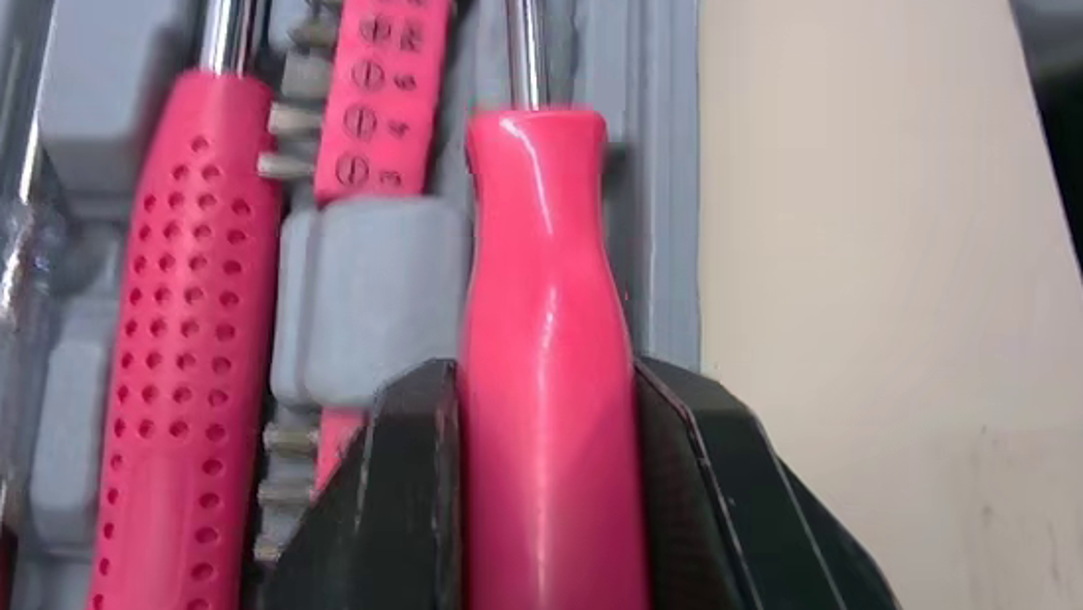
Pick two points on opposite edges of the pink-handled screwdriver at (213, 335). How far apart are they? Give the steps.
Real size ≈ 1.9 cm
Endpoints: (122, 322), (266, 343)
Size in pixels = √((266 − 122)² + (343 − 322)²) = 146 px
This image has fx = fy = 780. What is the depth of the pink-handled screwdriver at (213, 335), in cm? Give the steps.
Depth = focal length × real size / size in pixels = 780 × 1.9 / 146 = 10.2 cm
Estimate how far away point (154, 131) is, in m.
0.112
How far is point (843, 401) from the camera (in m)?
0.129
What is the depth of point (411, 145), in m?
0.109
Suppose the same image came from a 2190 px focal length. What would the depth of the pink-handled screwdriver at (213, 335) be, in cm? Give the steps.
Depth = focal length × real size / size in pixels = 2190 × 1.9 / 146 = 28.5 cm
